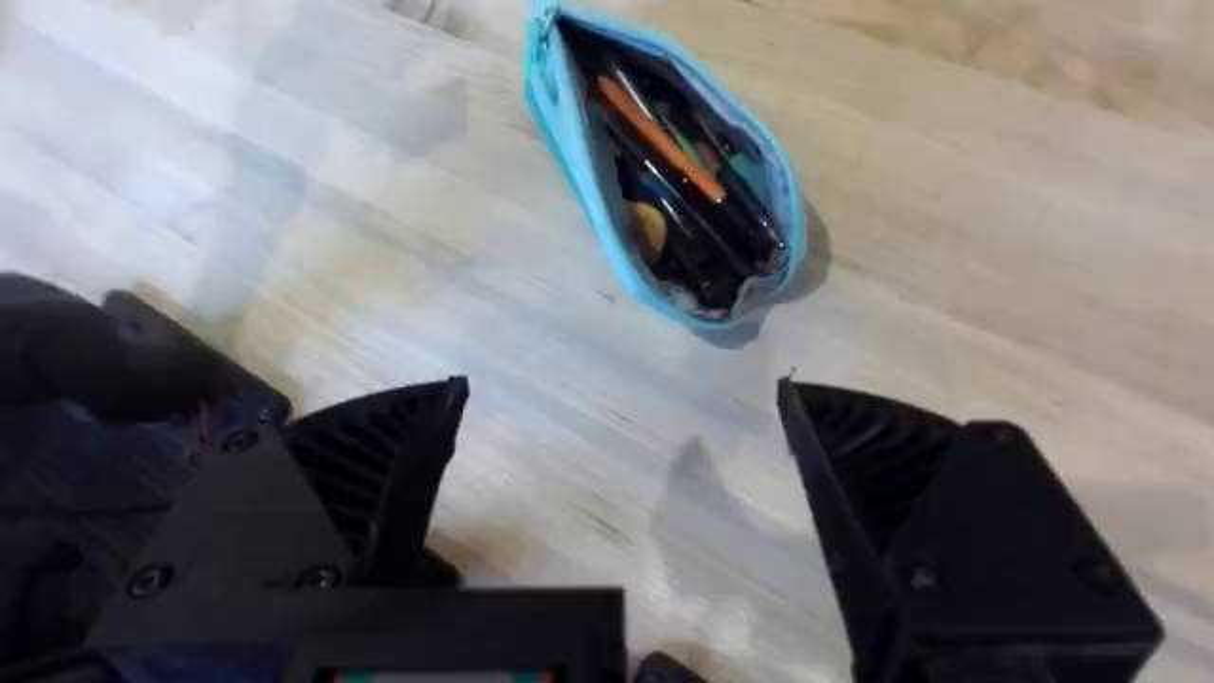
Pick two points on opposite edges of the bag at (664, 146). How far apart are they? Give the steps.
Physical span ≈ 9.1 cm
Endpoints: (578, 192), (742, 106)
Apparent span = √((742 - 578)² + (192 - 106)²) = 185 px
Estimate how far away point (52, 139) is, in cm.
61.0
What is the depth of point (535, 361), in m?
0.449
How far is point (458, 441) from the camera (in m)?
0.455
